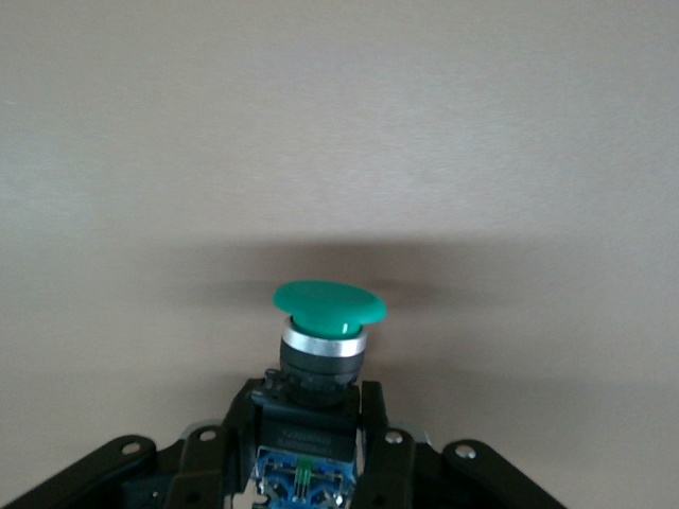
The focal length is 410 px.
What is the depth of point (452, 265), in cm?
17.3
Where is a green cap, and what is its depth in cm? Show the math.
Position in the image: (329, 310)
Endpoints: (273, 301), (381, 319)
Size in the image = √((381 − 273)² + (319 − 301)²) = 109 px
Physical size ≈ 3.8 cm
Depth = focal length × physical size ÷ size in the image = 410 × 3.8 ÷ 109 = 14.3 cm
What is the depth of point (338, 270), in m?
0.178
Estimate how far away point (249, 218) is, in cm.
17.9
